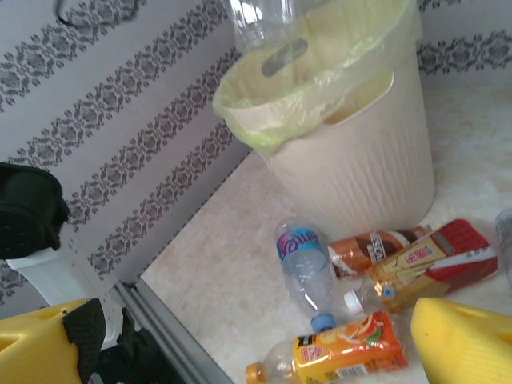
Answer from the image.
- From the wrist camera's view, toward which side should the blue label be moved to get in line with the gripper? Answer in JSON.
- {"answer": "left"}
- Would the fingertips move past the white cap @ (350, 299) with the gripper advancing 0.5 m? Answer in JSON.
- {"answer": true}
- Hey, how would you shift the blue label @ (299, 239) so it ends up where the white cap @ (350, 299) is? Use the camera's left/right, up/down and forward/back. In meters, please. Use signs: + is left and up and forward. Answer in JSON.
- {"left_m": -0.056, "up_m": -0.068, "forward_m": -0.084}
